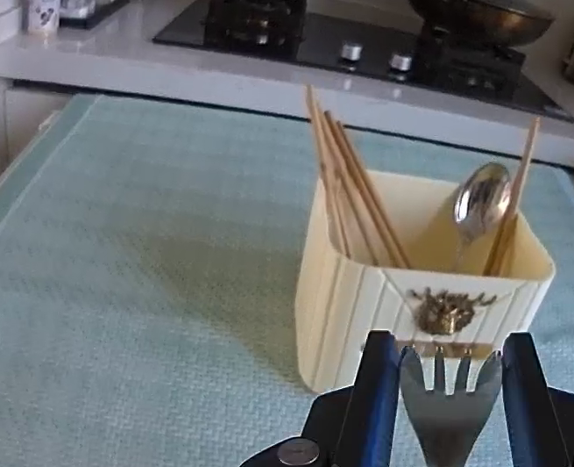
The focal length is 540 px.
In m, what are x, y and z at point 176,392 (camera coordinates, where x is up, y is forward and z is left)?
(-0.112, 0.374, 0.084)

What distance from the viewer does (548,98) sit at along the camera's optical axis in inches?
37.32

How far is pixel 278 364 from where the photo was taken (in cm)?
41.1

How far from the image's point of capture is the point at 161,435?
342 mm

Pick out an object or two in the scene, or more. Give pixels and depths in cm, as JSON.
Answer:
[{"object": "metal spoon", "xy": [482, 196], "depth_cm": 41.5}, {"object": "cream utensil holder", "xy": [421, 292], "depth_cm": 32.5}, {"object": "metal fork", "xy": [447, 446], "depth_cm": 10.7}, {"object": "pale blue mat", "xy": [101, 332], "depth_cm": 40.5}]

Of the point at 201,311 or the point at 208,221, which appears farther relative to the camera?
the point at 208,221

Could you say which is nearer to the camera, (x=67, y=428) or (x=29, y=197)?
(x=67, y=428)

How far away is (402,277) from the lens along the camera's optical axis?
32.0 cm

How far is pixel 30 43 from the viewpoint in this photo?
29.71 inches

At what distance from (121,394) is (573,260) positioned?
526mm

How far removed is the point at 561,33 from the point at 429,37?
1.587 ft

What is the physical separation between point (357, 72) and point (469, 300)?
599 millimetres

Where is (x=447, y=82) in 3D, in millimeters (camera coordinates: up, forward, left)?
(270, 906, -277)

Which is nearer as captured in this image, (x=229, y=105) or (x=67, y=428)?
(x=67, y=428)

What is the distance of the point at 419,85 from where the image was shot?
0.857 metres

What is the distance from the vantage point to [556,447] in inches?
2.82

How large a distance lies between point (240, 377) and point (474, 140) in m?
0.573

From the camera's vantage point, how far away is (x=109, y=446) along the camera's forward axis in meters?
0.328
